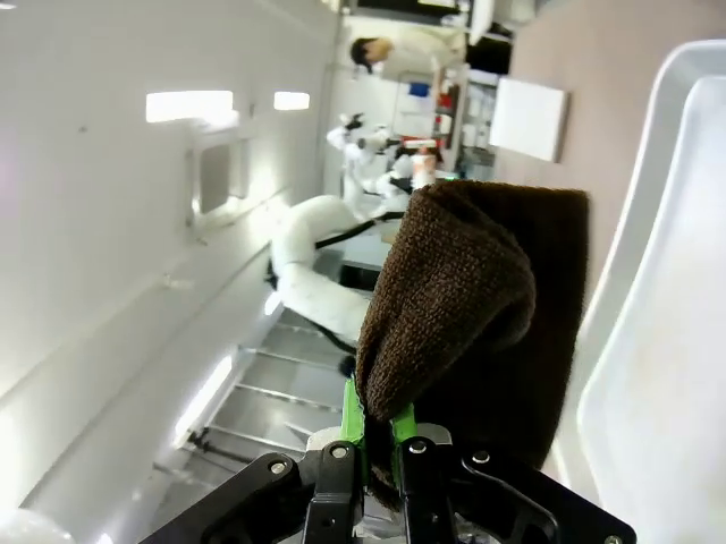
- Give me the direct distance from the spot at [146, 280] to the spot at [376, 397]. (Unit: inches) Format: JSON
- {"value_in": 103.4}
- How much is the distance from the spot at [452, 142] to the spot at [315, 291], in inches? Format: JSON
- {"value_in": 62.8}
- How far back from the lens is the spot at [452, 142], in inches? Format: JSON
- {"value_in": 87.9}
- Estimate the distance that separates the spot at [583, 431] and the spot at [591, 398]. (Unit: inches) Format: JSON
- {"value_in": 1.2}
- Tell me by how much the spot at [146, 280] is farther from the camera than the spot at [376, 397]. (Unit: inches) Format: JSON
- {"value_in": 88.5}
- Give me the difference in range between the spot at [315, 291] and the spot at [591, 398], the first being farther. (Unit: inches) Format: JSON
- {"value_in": 26.6}
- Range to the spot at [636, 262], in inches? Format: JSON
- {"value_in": 11.4}
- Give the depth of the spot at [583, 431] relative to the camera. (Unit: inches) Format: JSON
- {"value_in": 12.7}
